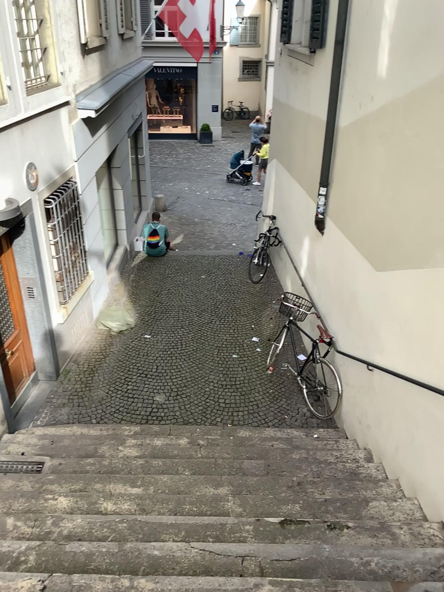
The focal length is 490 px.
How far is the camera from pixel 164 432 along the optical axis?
4844mm

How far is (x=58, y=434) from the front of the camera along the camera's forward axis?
4.69 meters

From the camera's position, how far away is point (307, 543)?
9.32 feet

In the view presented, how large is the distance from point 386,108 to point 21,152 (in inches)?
131

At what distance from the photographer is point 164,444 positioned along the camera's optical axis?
4527 millimetres

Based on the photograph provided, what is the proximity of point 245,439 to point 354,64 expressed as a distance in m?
3.71

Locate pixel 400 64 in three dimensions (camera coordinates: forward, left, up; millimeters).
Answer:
(3723, -1356, 1703)

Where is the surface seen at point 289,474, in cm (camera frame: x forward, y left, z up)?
(393, -54, -148)

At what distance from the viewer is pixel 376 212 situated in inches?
167

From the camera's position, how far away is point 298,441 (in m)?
4.67

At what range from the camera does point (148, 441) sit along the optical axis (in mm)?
4574

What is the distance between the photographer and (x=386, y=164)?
13.3 ft

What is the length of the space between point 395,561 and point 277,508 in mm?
890

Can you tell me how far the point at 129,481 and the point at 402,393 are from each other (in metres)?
2.22

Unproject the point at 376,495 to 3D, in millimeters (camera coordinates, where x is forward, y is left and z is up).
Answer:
(3566, -1131, -1490)

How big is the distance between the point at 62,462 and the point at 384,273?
3.11 meters

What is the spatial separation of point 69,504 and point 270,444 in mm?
1975

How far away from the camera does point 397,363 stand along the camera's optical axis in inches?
157
